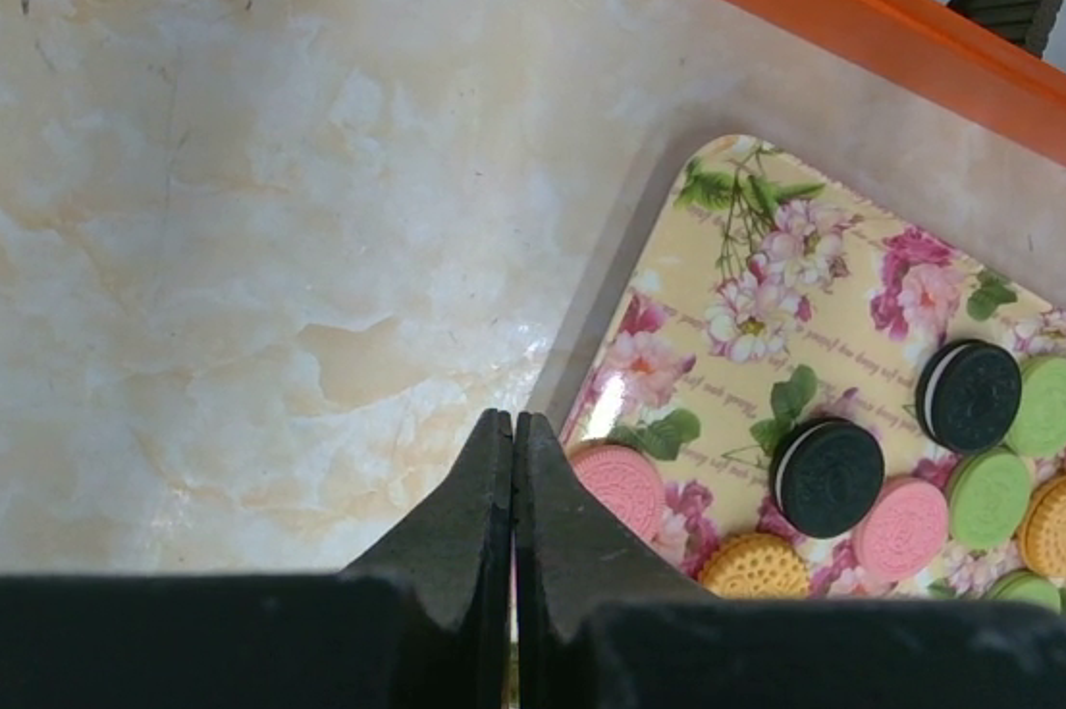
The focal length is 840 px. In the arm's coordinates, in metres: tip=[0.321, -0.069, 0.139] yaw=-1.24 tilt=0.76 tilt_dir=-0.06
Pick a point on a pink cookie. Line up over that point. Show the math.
Pink cookie: pixel (901, 532)
Spot straight below the gripper: (383, 318)
Error right in the image ≈ 0.208 m
Error up in the image ≈ -0.100 m
Image right, in the arm's axes = (cos(yaw), sin(yaw)) = (cos(-1.24), sin(-1.24)) = (0.325, -0.946)
Image up, in the arm's axes = (-sin(yaw), cos(yaw)) = (0.946, 0.325)
Move = error right · image right + error up · image up = 0.208 · (0.325, -0.946) + (-0.100) · (0.946, 0.325) = (-0.027, -0.229) m
Target = tip + move = (0.321, -0.069) + (-0.027, -0.229) = (0.294, -0.298) m
Length of the move = √((-0.027)² + (-0.229)²) = 0.231 m
Lined up before moving (within 0.02 m)? 0.231 ≥ 0.02, so no
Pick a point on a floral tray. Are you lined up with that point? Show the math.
Floral tray: pixel (799, 297)
Spot straight below the gripper: (383, 318)
Error right in the image ≈ 0.154 m
Error up in the image ≈ -0.001 m
Image right, in the arm's axes = (cos(yaw), sin(yaw)) = (cos(-1.24), sin(-1.24)) = (0.325, -0.946)
Image up, in the arm's axes = (-sin(yaw), cos(yaw)) = (0.946, 0.325)
Move = error right · image right + error up · image up = 0.154 · (0.325, -0.946) + (-0.001) · (0.946, 0.325) = (0.049, -0.146) m
Target = tip + move = (0.321, -0.069) + (0.049, -0.146) = (0.370, -0.215) m
Length of the move = √(0.049² + (-0.146)²) = 0.154 m
Lined up (within 0.02 m)? 0.154 ≥ 0.02, so no
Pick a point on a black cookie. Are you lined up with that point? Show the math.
Black cookie: pixel (827, 471)
Spot straight below the gripper: (383, 318)
Error right in the image ≈ 0.163 m
Error up in the image ≈ -0.065 m
Image right, in the arm's axes = (cos(yaw), sin(yaw)) = (cos(-1.24), sin(-1.24)) = (0.325, -0.946)
Image up, in the arm's axes = (-sin(yaw), cos(yaw)) = (0.946, 0.325)
Move = error right · image right + error up · image up = 0.163 · (0.325, -0.946) + (-0.065) · (0.946, 0.325) = (-0.009, -0.175) m
Target = tip + move = (0.321, -0.069) + (-0.009, -0.175) = (0.312, -0.244) m
Length of the move = √((-0.009)² + (-0.175)²) = 0.175 m
Lined up (within 0.02 m)? 0.175 ≥ 0.02, so no
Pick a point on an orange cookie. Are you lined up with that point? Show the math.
Orange cookie: pixel (1065, 528)
Spot straight below the gripper: (383, 318)
Error right in the image ≈ 0.298 m
Error up in the image ≈ -0.110 m
Image right, in the arm's axes = (cos(yaw), sin(yaw)) = (cos(-1.24), sin(-1.24)) = (0.325, -0.946)
Image up, in the arm's axes = (-sin(yaw), cos(yaw)) = (0.946, 0.325)
Move = error right · image right + error up · image up = 0.298 · (0.325, -0.946) + (-0.110) · (0.946, 0.325) = (-0.007, -0.318) m
Target = tip + move = (0.321, -0.069) + (-0.007, -0.318) = (0.314, -0.387) m
Length of the move = √((-0.007)² + (-0.318)²) = 0.318 m
Lined up (within 0.02 m)? 0.318 ≥ 0.02, so no
